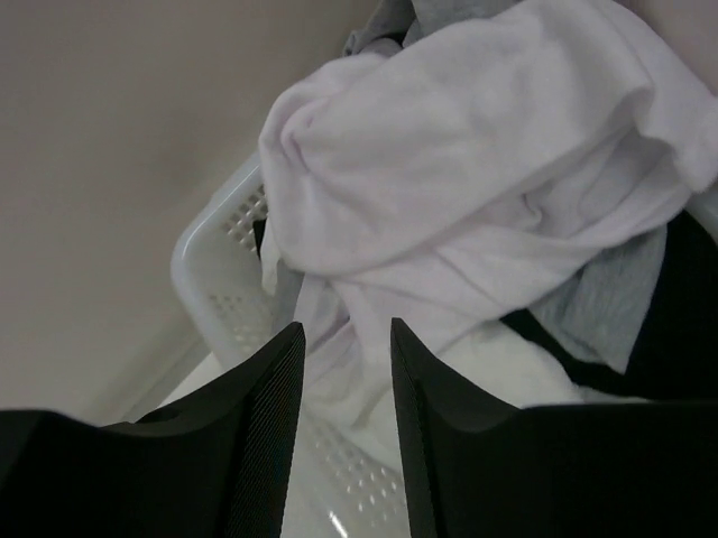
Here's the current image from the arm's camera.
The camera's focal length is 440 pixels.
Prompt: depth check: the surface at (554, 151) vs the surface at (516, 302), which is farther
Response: The surface at (516, 302).

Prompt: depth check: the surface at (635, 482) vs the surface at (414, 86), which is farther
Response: The surface at (414, 86).

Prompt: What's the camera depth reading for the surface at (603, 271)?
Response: Approximately 21.4cm.

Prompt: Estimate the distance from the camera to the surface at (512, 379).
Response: Approximately 23.2cm.

